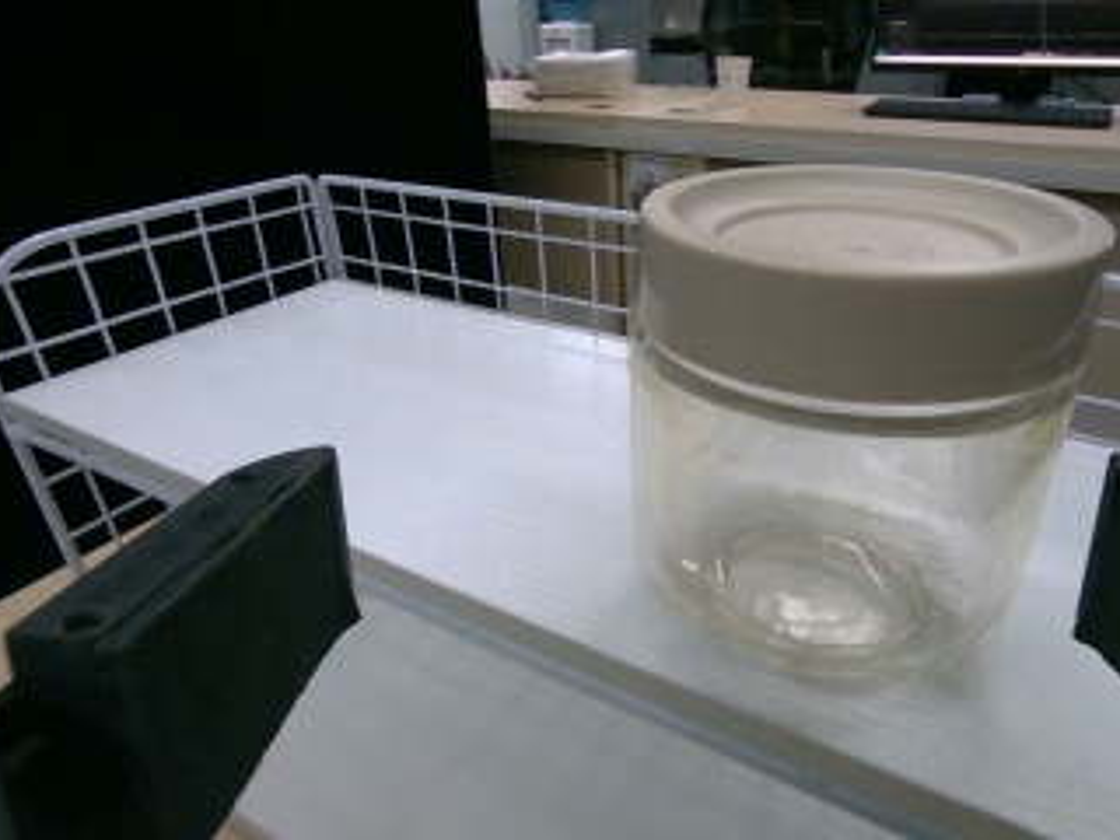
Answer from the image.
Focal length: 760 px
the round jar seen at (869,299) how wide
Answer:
Best guess: 76 mm.
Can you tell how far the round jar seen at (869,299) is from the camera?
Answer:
About 105 mm.
